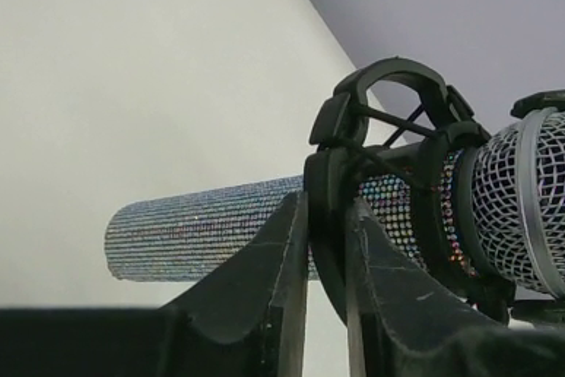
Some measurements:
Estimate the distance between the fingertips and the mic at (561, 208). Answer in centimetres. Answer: roughly 5.9 cm
